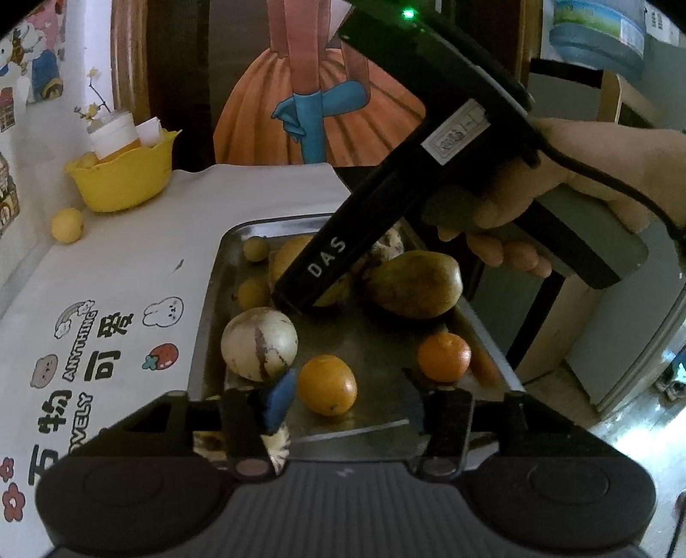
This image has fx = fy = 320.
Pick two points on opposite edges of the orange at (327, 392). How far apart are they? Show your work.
Physical span ≈ 3.5 cm
Endpoints: (327, 354), (327, 415)
Span in the image = 415 - 354 = 61 px
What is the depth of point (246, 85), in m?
0.640
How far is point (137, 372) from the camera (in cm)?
19.3
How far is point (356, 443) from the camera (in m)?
0.166
